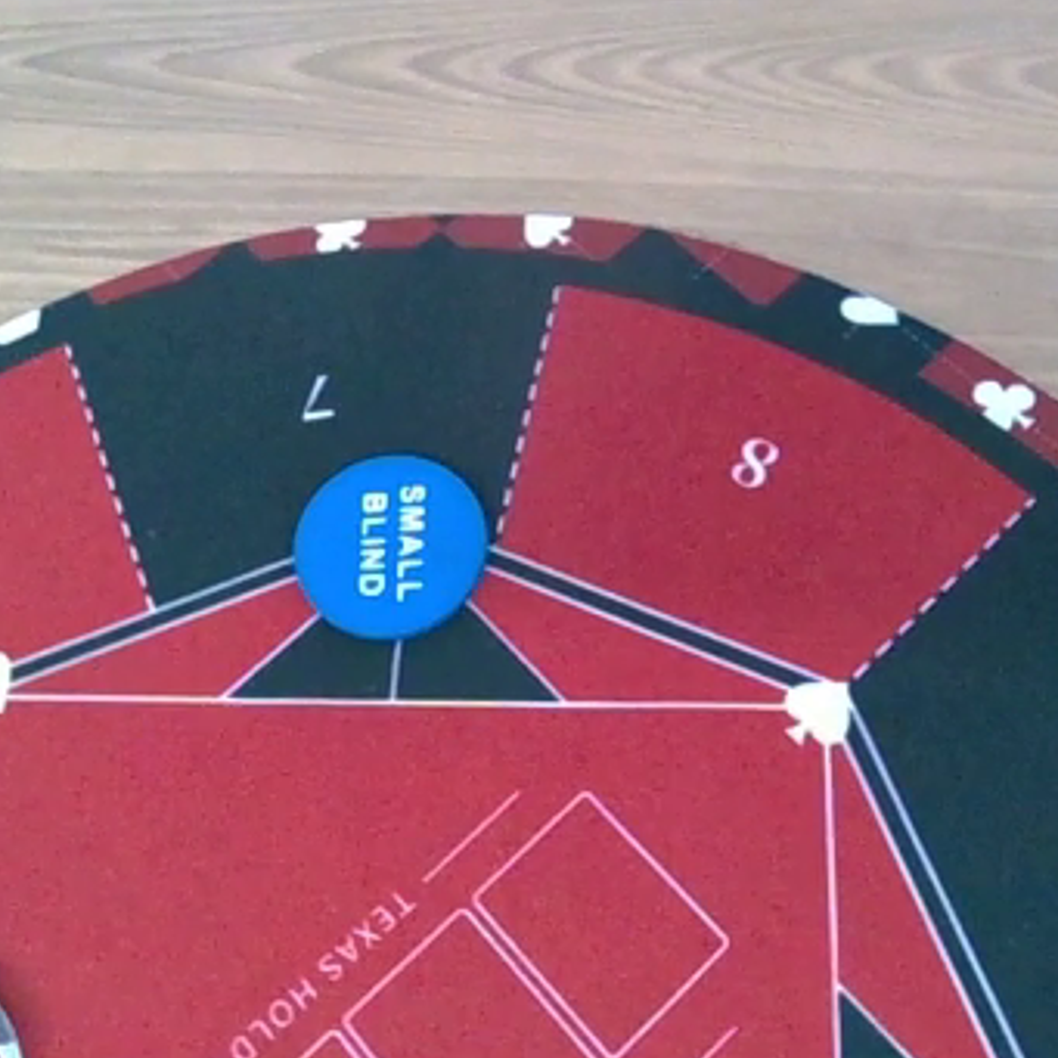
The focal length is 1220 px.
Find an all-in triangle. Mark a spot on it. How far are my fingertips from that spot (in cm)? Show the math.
Where the fingertips would meet: pixel (550, 937), depth ≈ 9.6 cm
All-in triangle: pixel (591, 656), depth ≈ 28.9 cm
Forward = object depth - fingertip depth = 28.9 - 9.6 = 19.3 cm
Right of the fingertips ≈ 1.1 cm
Down from the fingertips ≈ -0.1 cm
Straight-line distance = √(forward² + right² + down²) = √(19.3² + 1.1² + (-0.1)²) = 19.3 cm
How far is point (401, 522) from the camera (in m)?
0.304
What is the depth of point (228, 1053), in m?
0.261
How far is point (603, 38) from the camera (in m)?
0.372
